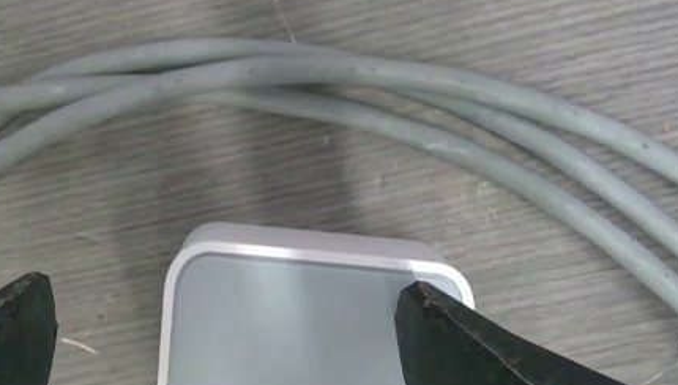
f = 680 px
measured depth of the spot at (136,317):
0.17 meters
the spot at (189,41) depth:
0.16 meters
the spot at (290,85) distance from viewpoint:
0.16 meters
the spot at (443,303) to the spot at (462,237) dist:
0.05 meters
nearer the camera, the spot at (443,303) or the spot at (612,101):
the spot at (443,303)
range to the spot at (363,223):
0.17 meters
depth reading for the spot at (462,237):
0.18 meters
